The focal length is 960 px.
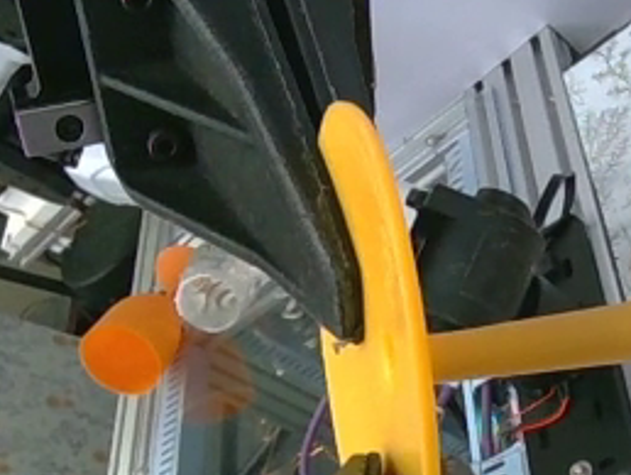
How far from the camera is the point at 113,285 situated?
161.3 cm

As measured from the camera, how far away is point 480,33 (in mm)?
789

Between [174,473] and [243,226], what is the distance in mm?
732

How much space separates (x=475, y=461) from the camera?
60.2 centimetres

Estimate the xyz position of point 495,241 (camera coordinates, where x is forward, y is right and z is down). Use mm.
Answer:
(493, 93, 2)

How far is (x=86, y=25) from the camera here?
18.7 centimetres

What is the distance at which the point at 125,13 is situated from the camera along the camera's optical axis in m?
0.19

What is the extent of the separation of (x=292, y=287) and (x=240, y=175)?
0.02 m

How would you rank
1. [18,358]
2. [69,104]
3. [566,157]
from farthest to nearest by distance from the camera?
[18,358] > [566,157] > [69,104]

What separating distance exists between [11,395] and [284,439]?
5.894ft

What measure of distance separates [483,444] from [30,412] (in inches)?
78.51

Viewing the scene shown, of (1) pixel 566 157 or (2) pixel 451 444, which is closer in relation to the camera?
(2) pixel 451 444

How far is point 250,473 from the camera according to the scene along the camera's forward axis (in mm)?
790

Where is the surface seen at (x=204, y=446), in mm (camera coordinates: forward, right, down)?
(866, -100, 190)

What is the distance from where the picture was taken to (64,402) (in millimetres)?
2480

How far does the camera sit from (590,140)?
67.2 centimetres

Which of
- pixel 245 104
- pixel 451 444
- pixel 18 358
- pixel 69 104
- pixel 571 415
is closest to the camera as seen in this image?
pixel 245 104

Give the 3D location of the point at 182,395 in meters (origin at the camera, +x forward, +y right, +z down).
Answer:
(0.933, -0.128, 0.154)

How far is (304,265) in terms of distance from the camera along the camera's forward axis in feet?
0.52

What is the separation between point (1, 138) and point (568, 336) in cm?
45.7

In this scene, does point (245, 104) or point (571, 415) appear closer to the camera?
point (245, 104)

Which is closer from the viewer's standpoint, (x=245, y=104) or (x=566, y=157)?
(x=245, y=104)

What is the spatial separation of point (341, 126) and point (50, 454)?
236.9 cm
